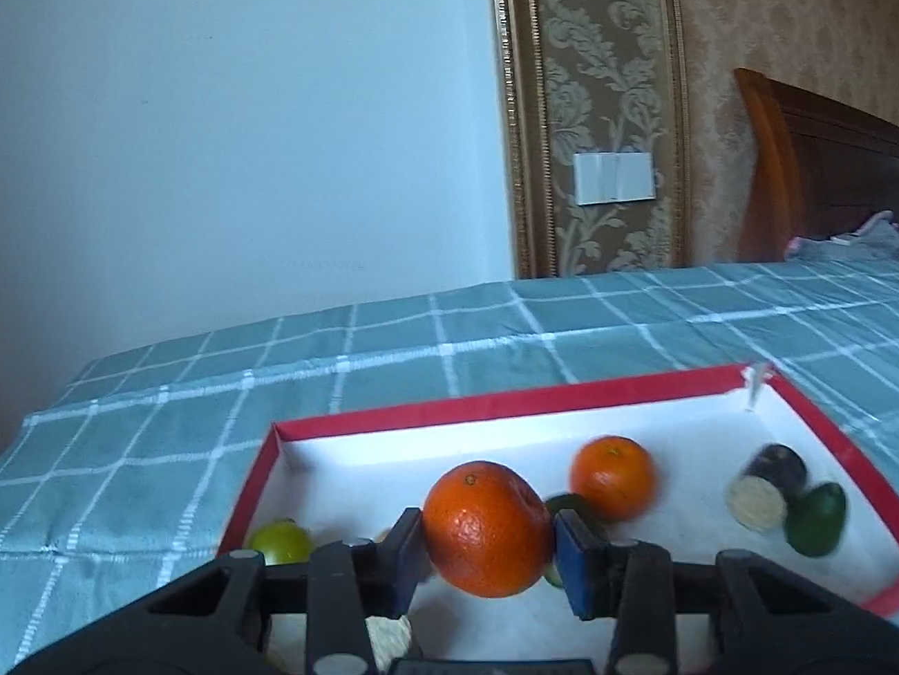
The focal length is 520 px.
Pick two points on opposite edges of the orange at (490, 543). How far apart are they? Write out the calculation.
True span ≈ 3.9 cm
Edge pixels: (474, 461), (501, 596)
Span in pixels = √((501 − 474)² + (596 − 461)²) = 138 px
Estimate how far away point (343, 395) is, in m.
0.386
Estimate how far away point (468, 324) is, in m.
0.493
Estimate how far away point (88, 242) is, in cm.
57.1
